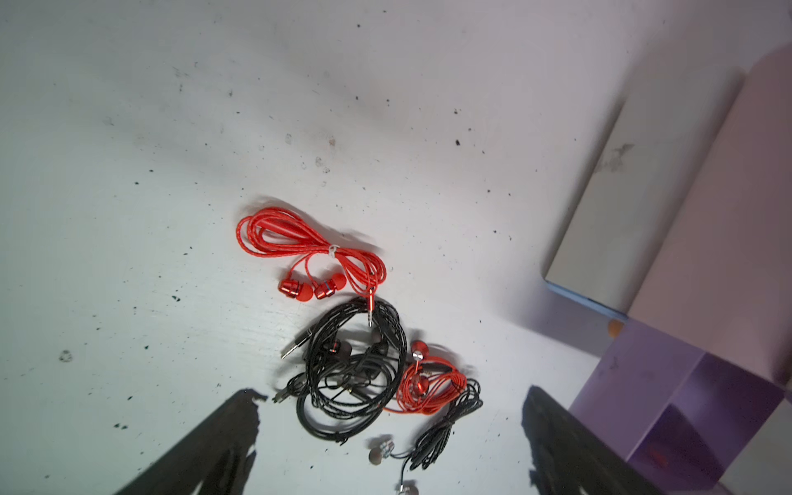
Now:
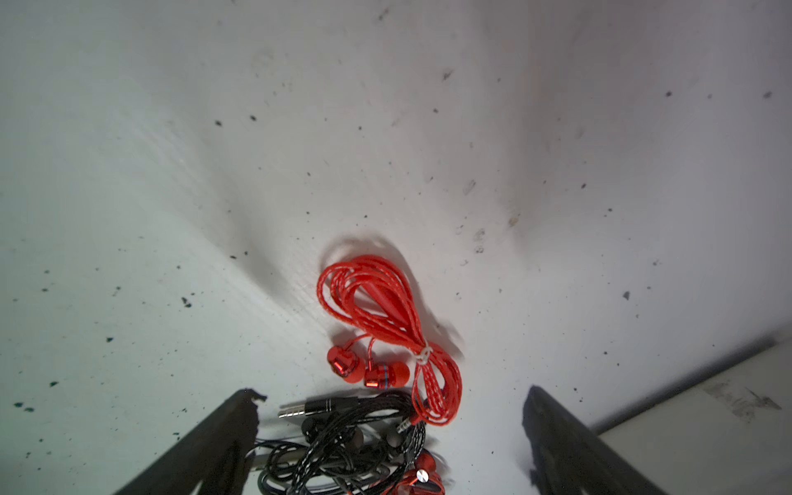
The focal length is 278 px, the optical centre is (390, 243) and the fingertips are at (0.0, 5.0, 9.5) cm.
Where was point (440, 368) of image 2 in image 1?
[354, 255]
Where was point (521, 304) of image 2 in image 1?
[388, 189]
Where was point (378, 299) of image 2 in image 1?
[280, 231]
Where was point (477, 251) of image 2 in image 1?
[326, 172]
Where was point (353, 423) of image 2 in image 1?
[330, 332]
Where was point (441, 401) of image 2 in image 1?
[366, 274]
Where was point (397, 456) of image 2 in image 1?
[387, 349]
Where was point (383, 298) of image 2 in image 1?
[283, 229]
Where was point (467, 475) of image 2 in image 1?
[476, 353]
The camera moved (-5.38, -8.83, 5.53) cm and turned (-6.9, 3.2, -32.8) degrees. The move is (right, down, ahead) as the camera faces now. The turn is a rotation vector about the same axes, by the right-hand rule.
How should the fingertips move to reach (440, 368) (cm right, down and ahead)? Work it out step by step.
In image 1: (354, 255)
Lens distortion: small
With the camera's turn undone = (354, 255) rotated by (6.9, -3.2, 32.8) degrees = (347, 197)
Disparity in y = 197 - 368 = -171 px
Pixels from centre = 197 - 243 = -46 px
Depth = (focal length × move down - pixels from centre × move ahead) / disparity = (278 × (-8.83) - (-46) × 5.53) / (-171) = (-2454.74 - (-254.38)) / (-171) = -2200.36 / (-171) = 12.9 cm
Right of the camera ≈ 2.3 cm
Down from the camera ≈ 5.4 cm
Offset = (right, down, depth) - fingertips = (2.3, 5.4, 12.9) - (0.0, 5.0, 9.5) = (2.3, 0.4, 3.4) cm
Between the fingers? no
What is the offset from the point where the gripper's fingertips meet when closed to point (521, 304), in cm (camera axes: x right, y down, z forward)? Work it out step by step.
In image 1: (388, 189)
Lens distortion: small
With the camera's turn undone = (388, 189) rotated by (6.9, -3.2, 32.8) degrees = (413, 159)
Disparity in y = 159 - 304 = -145 px
Pixels from centre = 159 - 243 = -84 px
Depth = (focal length × move down - pixels from centre × move ahead) / disparity = (278 × (-8.83) - (-84) × 5.53) / (-145) = (-2454.74 - (-464.52)) / (-145) = -1990.22 / (-145) = 13.7 cm
Right of the camera ≈ 6.5 cm
Down from the camera ≈ 2.8 cm
Offset = (right, down, depth) - fingertips = (6.5, 2.8, 13.7) - (0.0, 5.0, 9.5) = (6.5, -2.2, 4.2) cm
Between the fingers? no
